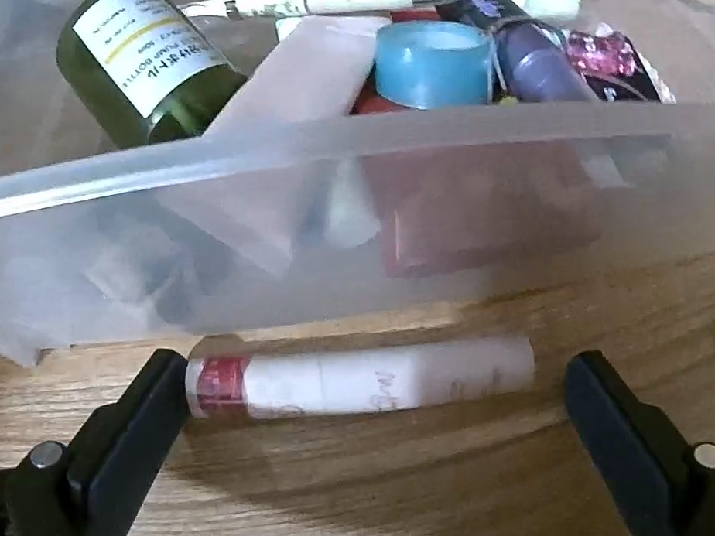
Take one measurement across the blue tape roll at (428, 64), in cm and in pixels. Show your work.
Physical span ≈ 3.7 cm
Edges: (374, 64), (493, 64)
Span in the image = 493 − 374 = 119 px
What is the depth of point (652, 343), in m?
0.124
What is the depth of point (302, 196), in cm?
6.9
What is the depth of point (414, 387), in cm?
10.5
